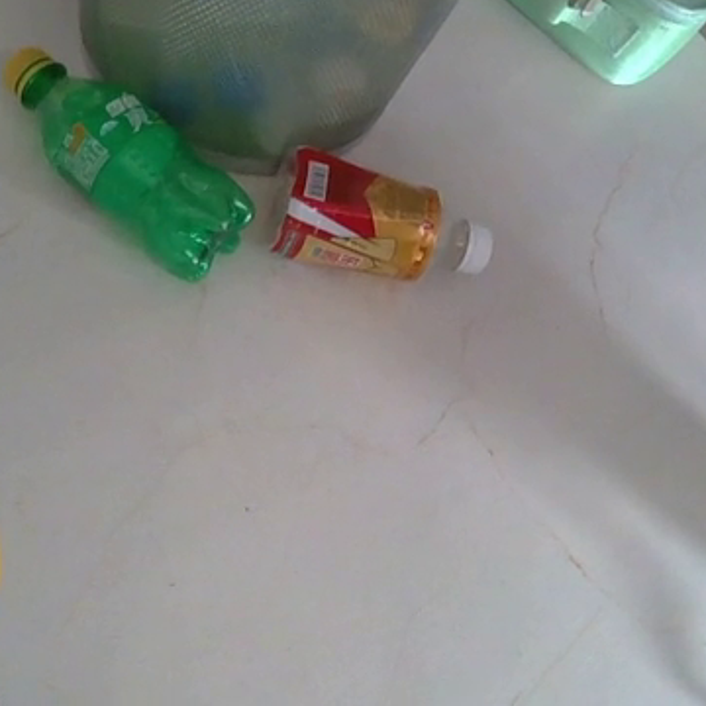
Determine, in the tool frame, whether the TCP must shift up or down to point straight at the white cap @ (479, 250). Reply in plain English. To aim directly at the white cap @ (479, 250), the end effector must shift, in its own frame, down.
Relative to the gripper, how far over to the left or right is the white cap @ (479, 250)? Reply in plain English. In the left-right direction, the white cap @ (479, 250) is displaced from the claw by 2.8 in right.
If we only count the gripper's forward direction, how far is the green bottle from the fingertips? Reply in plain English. Only counting the approach direction, the green bottle is forward of the fingertip plane by 12.3 in.
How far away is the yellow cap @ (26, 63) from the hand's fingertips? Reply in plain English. The straight-line distance between the gripper tips and the yellow cap @ (26, 63) is 15.9 in.
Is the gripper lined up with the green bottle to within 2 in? no
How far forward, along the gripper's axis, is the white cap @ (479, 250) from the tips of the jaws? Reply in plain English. Only counting the approach direction, the white cap @ (479, 250) is forward of the fingertip plane by 13.6 in.
